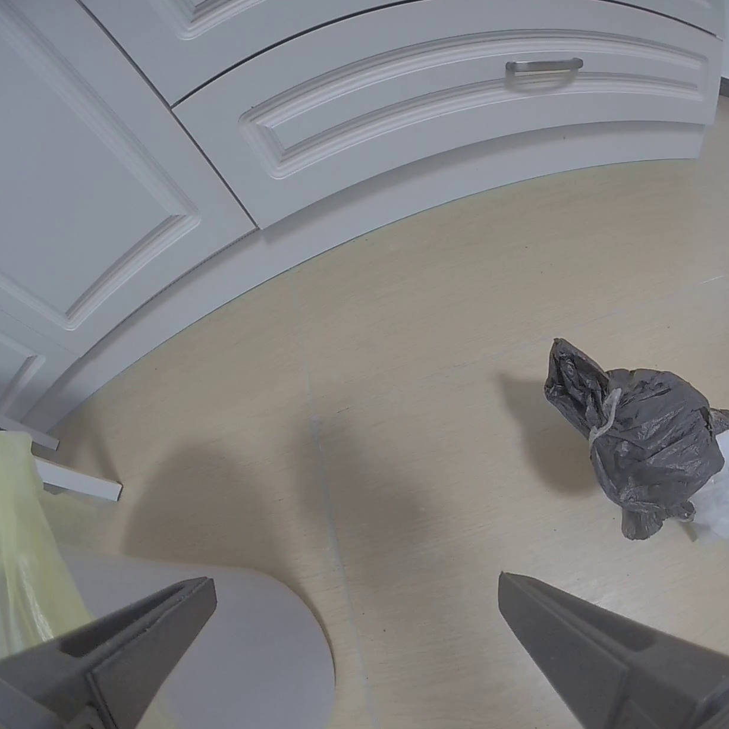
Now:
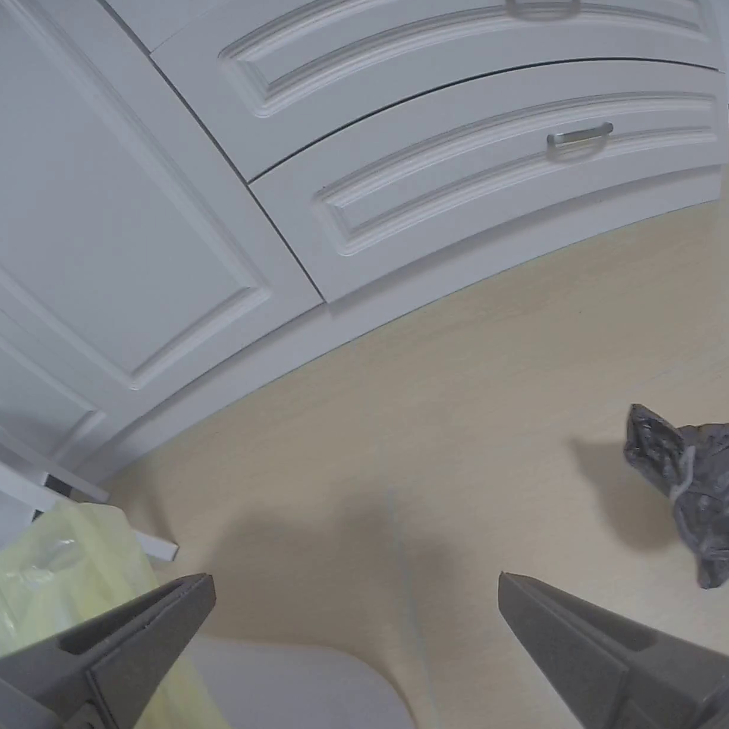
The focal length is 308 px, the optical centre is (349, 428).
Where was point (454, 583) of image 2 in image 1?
[373, 512]
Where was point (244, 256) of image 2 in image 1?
[170, 183]
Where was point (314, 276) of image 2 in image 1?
[245, 201]
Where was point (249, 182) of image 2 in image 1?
[173, 106]
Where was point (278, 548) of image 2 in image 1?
[211, 481]
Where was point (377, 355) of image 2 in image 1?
[314, 283]
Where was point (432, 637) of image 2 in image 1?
[352, 565]
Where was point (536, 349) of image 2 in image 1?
[474, 281]
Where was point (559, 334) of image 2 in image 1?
[502, 267]
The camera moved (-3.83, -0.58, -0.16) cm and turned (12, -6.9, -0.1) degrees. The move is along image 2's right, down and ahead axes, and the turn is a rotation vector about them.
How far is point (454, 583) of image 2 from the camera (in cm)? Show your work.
Same point in image 1: (373, 512)
Lens distortion: too large to triangulate
Depth by eye: about 23.7 cm
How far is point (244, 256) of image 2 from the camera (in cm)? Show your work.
Same point in image 1: (170, 183)
Lens distortion: too large to triangulate
Depth by eye: about 33.5 cm
